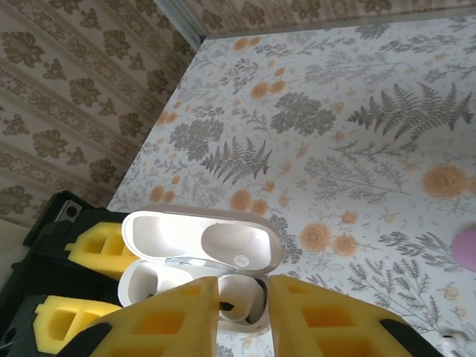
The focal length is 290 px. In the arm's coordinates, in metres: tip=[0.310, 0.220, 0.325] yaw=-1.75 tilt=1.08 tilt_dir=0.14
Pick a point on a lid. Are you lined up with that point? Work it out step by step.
Lid: at (162, 233)
Where the gripper would land if lowered straight down: (251, 291)
Error right in the picture ≈ -0.029 m
Error up in the picture ≈ 0.021 m
Picture right, in the arm's axes = (cos(yaw), sin(yaw)) = (cos(-1.75), sin(-1.75)) = (-0.178, -0.984)
Picture up, in the arm's axes = (-sin(yaw), cos(yaw)) = (0.984, -0.178)
Move = error right * picture right + error up * picture up = -0.029 * (-0.178, -0.984) + 0.021 * (0.984, -0.178) = (0.026, 0.025) m
New position = tip + move = (0.310, 0.220) + (0.026, 0.025) = (0.336, 0.245) m
Length of the move = sqrt(0.026^2 + 0.025^2) = 0.036 m
Lined up (within 0.02 m)? 0.036 >= 0.02, so no
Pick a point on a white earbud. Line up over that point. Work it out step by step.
White earbud: at (454, 341)
Where the gripper would land if lowered straight down: (251, 291)
Error right in the picture ≈ 0.064 m
Error up in the picture ≈ -0.010 m
Picture right, in the arm's axes = (cos(yaw), sin(yaw)) = (cos(-1.75), sin(-1.75)) = (-0.178, -0.984)
Picture up, in the arm's axes = (-sin(yaw), cos(yaw)) = (0.984, -0.178)
Move = error right * picture right + error up * picture up = 0.064 * (-0.178, -0.984) + (-0.010) * (0.984, -0.178) = (-0.021, -0.061) m
New position = tip + move = (0.310, 0.220) + (-0.021, -0.061) = (0.289, 0.159) m
Length of the move = sqrt((-0.021)^2 + (-0.061)^2) = 0.065 m
Lined up to begin with (within 0.02 m)? 0.065 >= 0.02, so no
